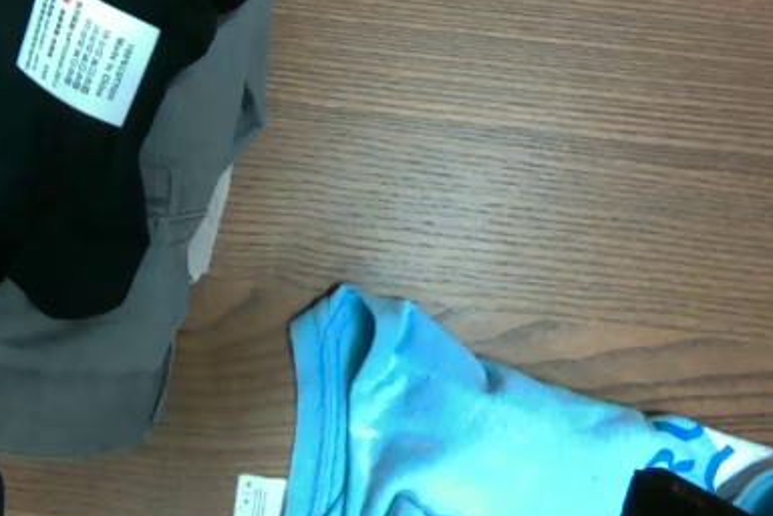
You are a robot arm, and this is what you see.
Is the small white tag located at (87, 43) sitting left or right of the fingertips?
Left.
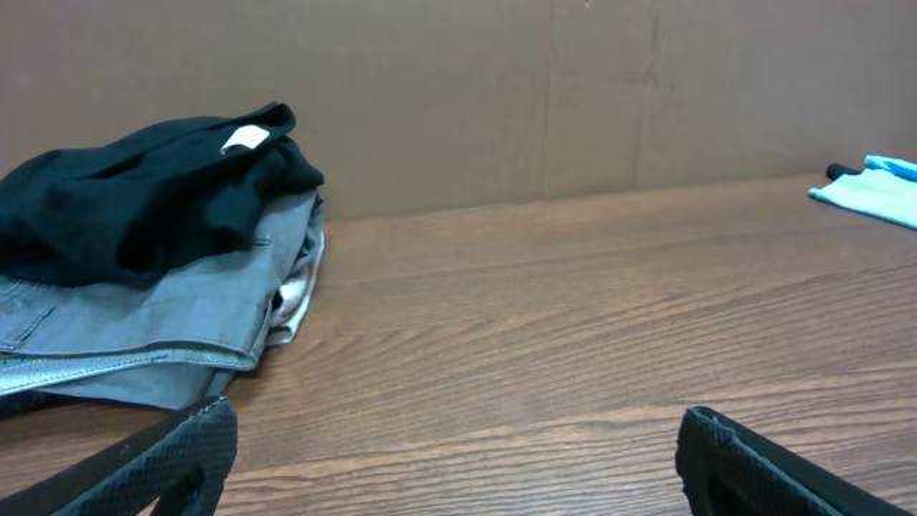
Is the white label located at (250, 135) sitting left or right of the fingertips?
Left.
